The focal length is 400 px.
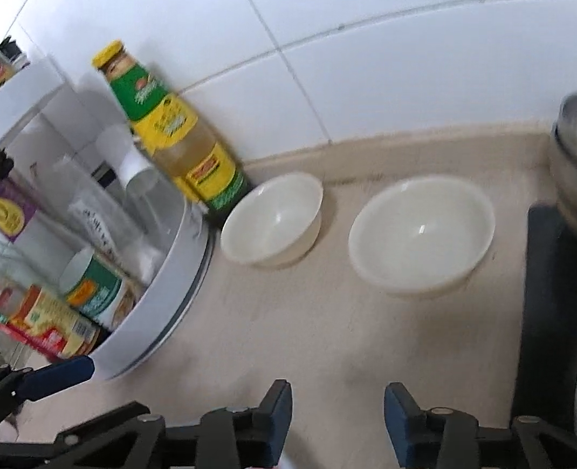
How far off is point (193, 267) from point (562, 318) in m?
0.367

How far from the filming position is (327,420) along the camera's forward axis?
27.1 centimetres

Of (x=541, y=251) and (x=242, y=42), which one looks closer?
(x=541, y=251)

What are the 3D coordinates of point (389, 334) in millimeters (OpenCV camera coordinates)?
(77, 76, 295)

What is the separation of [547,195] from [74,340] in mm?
494

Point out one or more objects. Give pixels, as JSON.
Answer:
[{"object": "white rotating rack", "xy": [155, 269]}]

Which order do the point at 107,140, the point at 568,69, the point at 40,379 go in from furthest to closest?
the point at 107,140, the point at 568,69, the point at 40,379

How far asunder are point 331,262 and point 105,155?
34.6cm

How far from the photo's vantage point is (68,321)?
38.2 cm

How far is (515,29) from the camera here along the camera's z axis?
0.259 m

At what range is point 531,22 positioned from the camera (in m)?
0.247

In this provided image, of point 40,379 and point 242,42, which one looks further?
point 242,42

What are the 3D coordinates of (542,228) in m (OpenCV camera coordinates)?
(0.204, -0.012, 0.281)

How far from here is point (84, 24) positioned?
15.83 inches

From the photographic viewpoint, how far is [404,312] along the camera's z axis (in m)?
0.301

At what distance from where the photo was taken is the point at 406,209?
33.5cm

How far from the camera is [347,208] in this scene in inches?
16.47

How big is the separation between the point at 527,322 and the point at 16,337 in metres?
0.528
